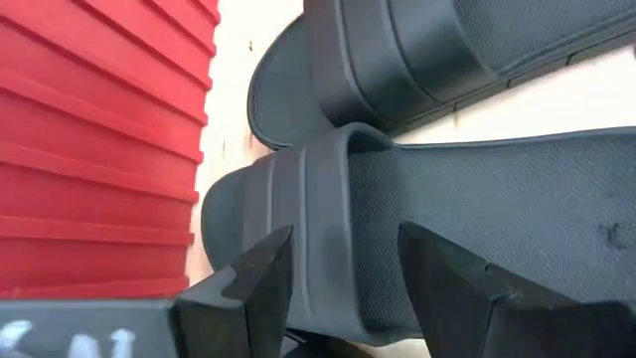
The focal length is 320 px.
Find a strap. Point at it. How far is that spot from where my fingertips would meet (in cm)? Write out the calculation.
Where the fingertips would meet: at (350, 238), depth ≈ 11.0 cm
Strap: at (296, 193), depth ≈ 14.5 cm
Forward = object depth - fingertip depth = 14.5 - 11.0 = 3.5 cm
Right of the fingertips ≈ -2.1 cm
Down from the fingertips ≈ -1.4 cm
Straight-line distance = √(forward² + right² + down²) = √(3.5² + (-2.1)² + (-1.4)²) = 4.3 cm
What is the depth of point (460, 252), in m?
0.08
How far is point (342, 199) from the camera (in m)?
0.13
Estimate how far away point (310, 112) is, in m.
0.19
